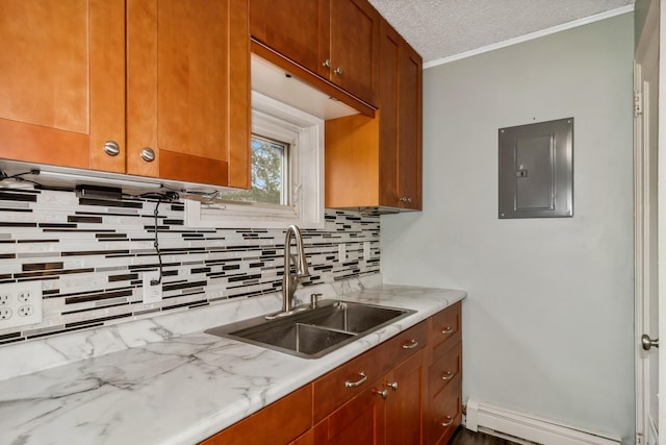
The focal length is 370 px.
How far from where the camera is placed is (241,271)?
161 centimetres

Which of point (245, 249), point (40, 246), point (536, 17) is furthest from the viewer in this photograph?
point (536, 17)

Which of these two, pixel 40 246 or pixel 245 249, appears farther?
pixel 245 249

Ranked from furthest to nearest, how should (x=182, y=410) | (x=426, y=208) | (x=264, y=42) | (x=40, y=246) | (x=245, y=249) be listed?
(x=426, y=208)
(x=245, y=249)
(x=264, y=42)
(x=40, y=246)
(x=182, y=410)

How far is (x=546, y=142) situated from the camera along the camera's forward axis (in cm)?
205

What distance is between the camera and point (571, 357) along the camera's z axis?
1.99 metres

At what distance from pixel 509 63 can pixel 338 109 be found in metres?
1.11

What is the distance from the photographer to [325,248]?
210 cm

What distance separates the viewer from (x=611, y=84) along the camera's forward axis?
1.91 m

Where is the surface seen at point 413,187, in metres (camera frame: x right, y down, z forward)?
(0.50, -0.22, 2.31)

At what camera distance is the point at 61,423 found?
0.73 meters

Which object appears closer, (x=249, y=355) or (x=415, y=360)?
(x=249, y=355)

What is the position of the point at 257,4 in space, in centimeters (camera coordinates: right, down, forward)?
(-25, -71, 122)

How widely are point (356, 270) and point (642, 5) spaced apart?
190 cm

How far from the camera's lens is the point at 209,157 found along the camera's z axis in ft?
3.43

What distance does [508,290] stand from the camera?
85.4 inches

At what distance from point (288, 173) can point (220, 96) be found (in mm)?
948

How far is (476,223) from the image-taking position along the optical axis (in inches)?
89.5

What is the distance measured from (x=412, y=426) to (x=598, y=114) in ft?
5.93

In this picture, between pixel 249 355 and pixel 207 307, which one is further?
pixel 207 307

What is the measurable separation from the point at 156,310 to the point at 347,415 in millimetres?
728

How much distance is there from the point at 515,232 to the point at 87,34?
2.13 meters

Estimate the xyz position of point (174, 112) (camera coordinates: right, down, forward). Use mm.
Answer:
(-409, -284, 961)
